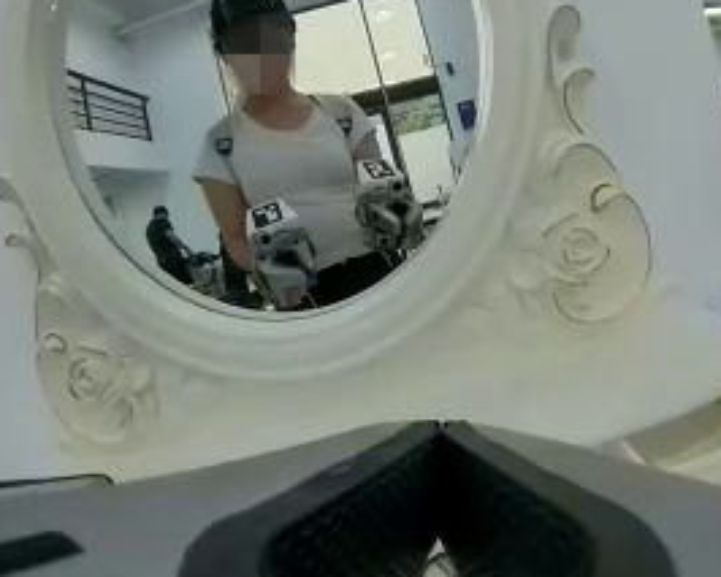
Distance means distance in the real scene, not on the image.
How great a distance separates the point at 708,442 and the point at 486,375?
8.20 inches

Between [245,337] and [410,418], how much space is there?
0.164 m

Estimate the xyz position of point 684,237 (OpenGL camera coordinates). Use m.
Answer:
(0.351, 0.047, -0.358)

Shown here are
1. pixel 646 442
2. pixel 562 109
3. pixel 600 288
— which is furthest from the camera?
pixel 600 288

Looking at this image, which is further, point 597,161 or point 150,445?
point 150,445

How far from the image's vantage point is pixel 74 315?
0.401 metres

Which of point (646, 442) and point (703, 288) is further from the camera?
point (703, 288)

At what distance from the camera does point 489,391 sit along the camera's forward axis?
0.352 meters

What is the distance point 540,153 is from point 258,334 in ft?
0.988

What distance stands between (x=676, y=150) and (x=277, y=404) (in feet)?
1.617

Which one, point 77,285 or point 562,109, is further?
point 77,285

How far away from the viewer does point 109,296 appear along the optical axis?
0.381m

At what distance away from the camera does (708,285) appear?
0.369 meters

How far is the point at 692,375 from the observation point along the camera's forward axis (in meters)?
0.252

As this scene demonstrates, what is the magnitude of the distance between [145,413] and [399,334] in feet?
0.924

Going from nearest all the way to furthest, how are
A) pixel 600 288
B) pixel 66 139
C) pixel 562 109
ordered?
pixel 562 109
pixel 600 288
pixel 66 139

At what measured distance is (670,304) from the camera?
34.2 centimetres

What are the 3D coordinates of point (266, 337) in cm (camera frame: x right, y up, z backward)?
(-8.5, -4.5, -37.9)

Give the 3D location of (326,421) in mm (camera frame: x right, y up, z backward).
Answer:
(-35, -129, -404)

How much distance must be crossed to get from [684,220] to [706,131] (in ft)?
0.366

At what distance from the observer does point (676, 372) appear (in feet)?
0.864

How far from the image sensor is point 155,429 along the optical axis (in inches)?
16.71

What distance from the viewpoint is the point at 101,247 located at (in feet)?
1.272
